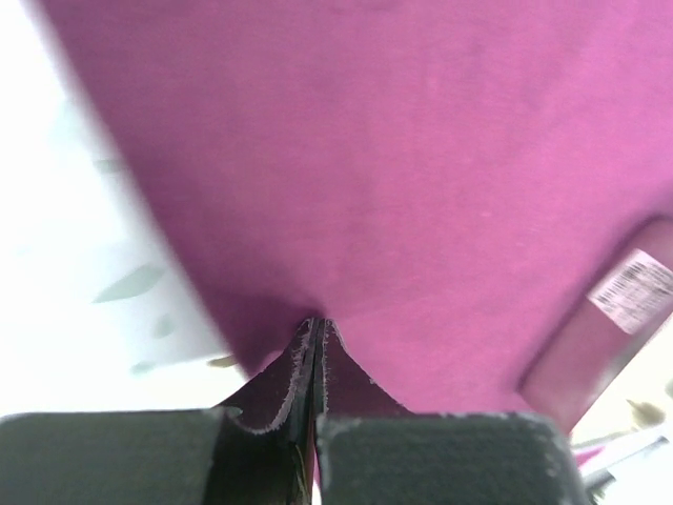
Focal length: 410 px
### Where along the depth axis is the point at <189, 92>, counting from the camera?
93 mm

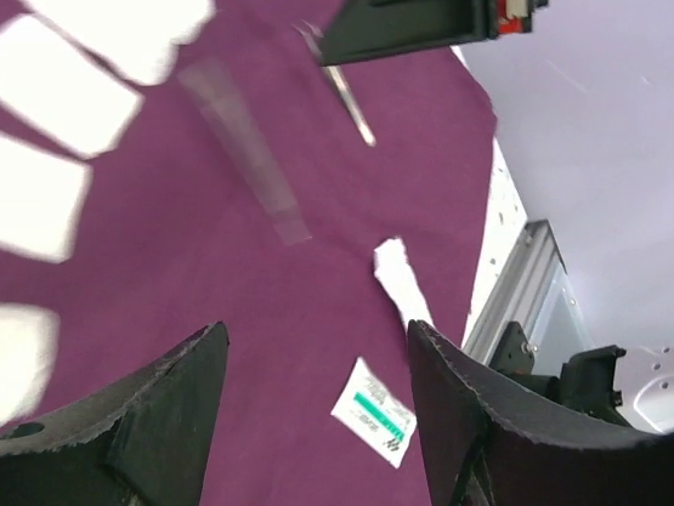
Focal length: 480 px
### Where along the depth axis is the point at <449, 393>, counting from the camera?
98 mm

